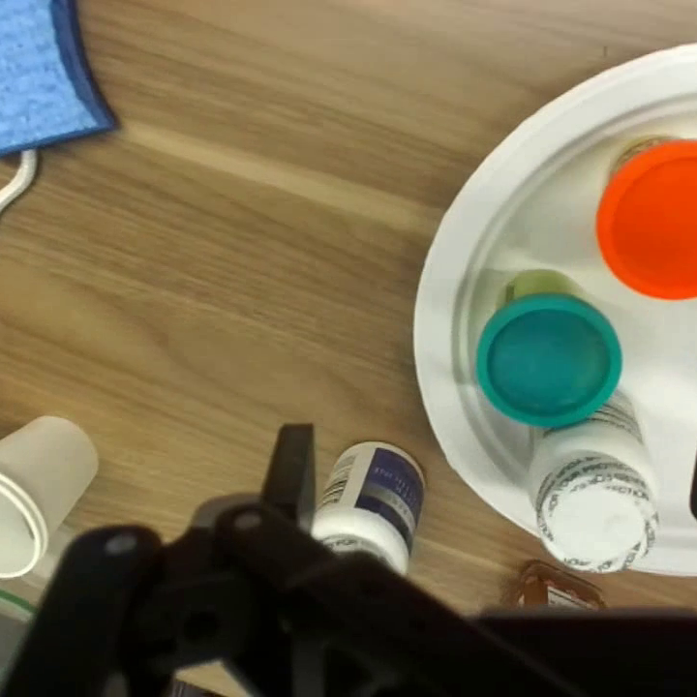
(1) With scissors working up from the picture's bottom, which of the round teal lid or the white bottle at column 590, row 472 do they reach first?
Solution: the white bottle
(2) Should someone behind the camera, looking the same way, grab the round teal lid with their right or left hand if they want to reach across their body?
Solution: left
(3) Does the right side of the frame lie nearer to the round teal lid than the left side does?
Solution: yes
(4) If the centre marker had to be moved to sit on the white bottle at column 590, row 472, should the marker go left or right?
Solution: right
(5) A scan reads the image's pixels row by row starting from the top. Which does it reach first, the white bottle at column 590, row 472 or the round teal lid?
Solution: the round teal lid
